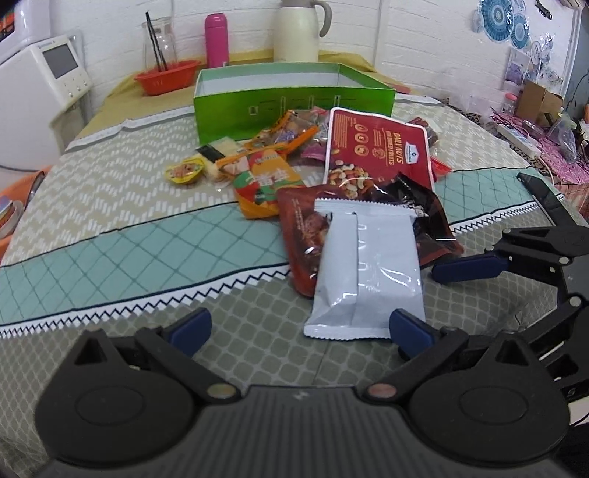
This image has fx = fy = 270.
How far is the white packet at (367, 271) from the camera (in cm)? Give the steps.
Actual span ≈ 6.6 cm
Edges: (319, 267), (420, 277)
Apparent span = √((420 − 319)² + (277 − 267)²) = 101 px
Distance from the camera = focal length × actual span / apparent span = 270 × 6.6 / 101 = 17.6 cm
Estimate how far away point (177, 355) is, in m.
0.074
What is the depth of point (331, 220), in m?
0.192
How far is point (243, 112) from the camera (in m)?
0.308
